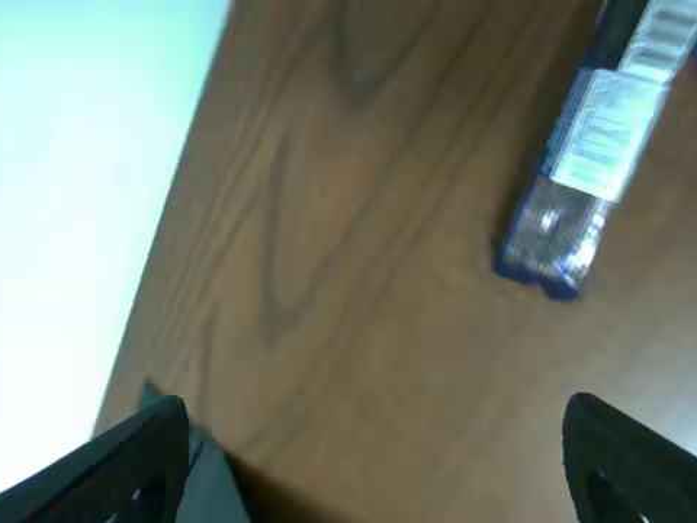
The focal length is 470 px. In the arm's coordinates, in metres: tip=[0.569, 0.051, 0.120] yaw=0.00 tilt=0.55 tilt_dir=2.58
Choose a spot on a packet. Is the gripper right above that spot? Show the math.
Packet: at (585, 161)
Going straight down, the gripper lands at: (506, 303)
Gap right in the image ≈ 0.029 m
Gap up in the image ≈ 0.059 m
Image right, in the arm's axes = (cos(yaw), sin(yaw)) = (cos(0.00), sin(0.00)) = (1.000, 0.000)
Image up, in the arm's axes = (-sin(yaw), cos(yaw)) = (0.000, 1.000)
Move = gap right * image right + gap up * image up = 0.029 * (1.000, 0.000) + 0.059 * (0.000, 1.000) = (0.029, 0.059) m
Target = tip + move = (0.569, 0.051) + (0.029, 0.059) = (0.598, 0.110) m
Distance to move = sqrt(0.029^2 + 0.059^2) = 0.066 m
Lined up (within 0.02 m)? 0.066 >= 0.02, so no
